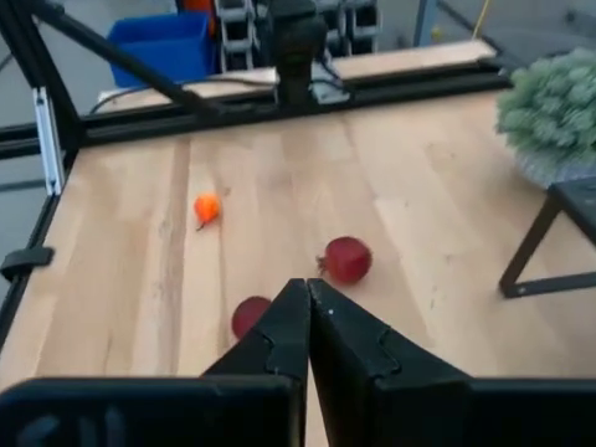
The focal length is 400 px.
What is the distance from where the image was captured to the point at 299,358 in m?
0.064

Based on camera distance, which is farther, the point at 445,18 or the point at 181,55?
the point at 445,18

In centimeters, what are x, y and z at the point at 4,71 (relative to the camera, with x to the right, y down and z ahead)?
(-216.8, -112.5, 278.2)

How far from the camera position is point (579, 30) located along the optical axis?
271.9 cm

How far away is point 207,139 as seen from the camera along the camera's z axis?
2.034ft

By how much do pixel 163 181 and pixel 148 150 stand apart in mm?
86

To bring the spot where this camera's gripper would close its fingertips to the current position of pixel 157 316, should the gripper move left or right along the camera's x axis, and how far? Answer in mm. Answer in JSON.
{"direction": "left", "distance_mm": 147}

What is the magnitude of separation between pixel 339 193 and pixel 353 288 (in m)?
0.148

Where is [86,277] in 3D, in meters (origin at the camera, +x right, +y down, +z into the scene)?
(-0.242, 0.062, 0.439)

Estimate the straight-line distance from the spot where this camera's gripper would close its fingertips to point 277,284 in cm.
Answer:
32.1

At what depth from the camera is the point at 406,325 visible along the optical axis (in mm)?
389

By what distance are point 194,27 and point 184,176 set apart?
1.998 metres

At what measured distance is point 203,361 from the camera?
1.205ft

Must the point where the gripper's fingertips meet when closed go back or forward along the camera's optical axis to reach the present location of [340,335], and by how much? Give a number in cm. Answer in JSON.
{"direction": "back", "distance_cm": 3.7}

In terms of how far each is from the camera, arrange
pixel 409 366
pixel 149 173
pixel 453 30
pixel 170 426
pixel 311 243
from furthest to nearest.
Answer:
1. pixel 453 30
2. pixel 149 173
3. pixel 311 243
4. pixel 409 366
5. pixel 170 426

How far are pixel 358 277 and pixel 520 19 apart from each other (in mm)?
3272

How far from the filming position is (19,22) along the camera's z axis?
0.483 m

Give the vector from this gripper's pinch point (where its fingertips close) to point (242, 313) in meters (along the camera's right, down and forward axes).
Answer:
(-0.051, 0.061, 0.246)

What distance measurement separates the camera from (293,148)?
0.594 m

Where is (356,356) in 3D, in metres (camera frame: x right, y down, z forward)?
(0.009, 0.021, 0.065)

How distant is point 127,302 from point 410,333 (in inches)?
11.36

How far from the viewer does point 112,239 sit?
0.480 metres

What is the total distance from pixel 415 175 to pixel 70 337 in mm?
449

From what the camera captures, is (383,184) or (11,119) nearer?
(383,184)

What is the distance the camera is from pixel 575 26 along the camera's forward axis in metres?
2.759

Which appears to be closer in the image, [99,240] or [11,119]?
[99,240]

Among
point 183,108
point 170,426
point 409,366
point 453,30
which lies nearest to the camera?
point 170,426
